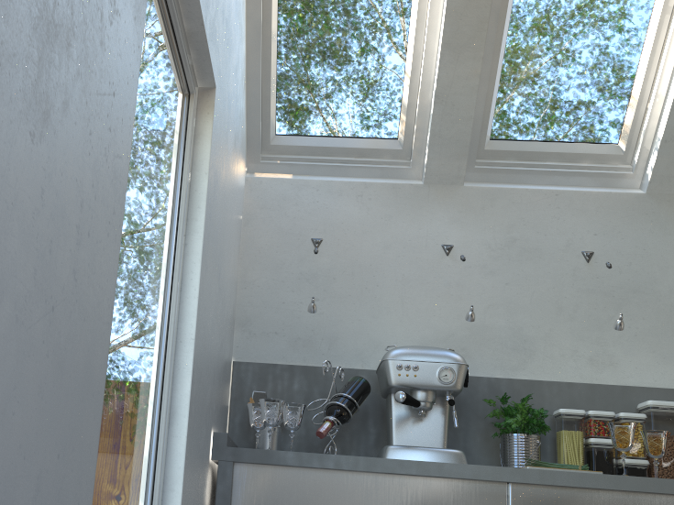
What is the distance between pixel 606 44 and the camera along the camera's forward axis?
369cm

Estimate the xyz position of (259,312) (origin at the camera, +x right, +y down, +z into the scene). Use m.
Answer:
(-0.35, 0.27, 3.55)

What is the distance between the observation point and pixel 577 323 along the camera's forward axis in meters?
3.60

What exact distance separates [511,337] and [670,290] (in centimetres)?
72

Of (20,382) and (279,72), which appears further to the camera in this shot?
(279,72)

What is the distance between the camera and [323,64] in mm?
3715

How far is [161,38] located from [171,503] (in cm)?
124

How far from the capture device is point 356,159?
12.6 feet

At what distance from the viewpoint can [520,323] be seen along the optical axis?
359cm

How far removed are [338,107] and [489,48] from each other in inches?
27.3

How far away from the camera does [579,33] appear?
3666mm

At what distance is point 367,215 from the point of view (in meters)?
3.73

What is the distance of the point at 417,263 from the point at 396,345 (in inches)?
15.3

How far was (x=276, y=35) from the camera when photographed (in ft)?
11.9

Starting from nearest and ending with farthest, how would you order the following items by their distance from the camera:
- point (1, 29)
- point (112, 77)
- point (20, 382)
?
point (1, 29), point (20, 382), point (112, 77)

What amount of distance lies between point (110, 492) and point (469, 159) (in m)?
2.62

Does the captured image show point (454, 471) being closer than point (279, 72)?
Yes

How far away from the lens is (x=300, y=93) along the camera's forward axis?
12.4 ft

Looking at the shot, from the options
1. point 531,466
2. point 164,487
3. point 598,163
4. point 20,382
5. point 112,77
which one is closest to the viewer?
point 20,382

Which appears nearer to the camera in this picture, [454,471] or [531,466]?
[454,471]

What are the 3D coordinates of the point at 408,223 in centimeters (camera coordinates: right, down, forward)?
(32, -13, 372)

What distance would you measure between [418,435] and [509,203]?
1.20m

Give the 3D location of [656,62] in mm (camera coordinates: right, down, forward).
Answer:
(1348, -794, 3699)
